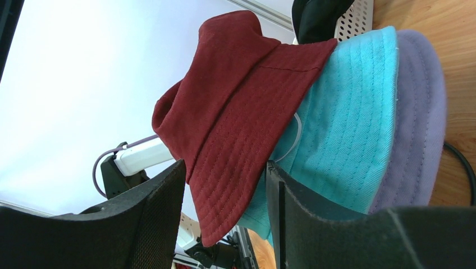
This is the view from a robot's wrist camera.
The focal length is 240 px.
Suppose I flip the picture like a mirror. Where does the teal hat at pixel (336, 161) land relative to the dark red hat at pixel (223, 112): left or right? Left
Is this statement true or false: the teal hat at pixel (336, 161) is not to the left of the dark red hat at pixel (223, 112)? True
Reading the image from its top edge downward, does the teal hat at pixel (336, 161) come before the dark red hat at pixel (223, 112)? No
